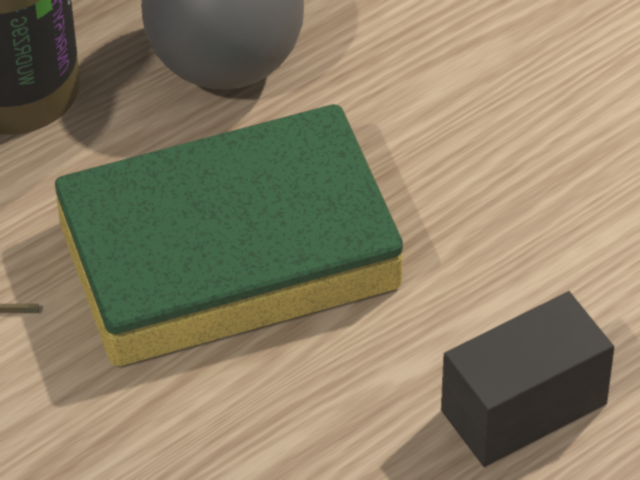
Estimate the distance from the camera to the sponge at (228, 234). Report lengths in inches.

around 36.4 in

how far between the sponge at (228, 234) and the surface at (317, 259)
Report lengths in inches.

around 1.2 in

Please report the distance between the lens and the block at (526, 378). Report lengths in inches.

around 34.6 in

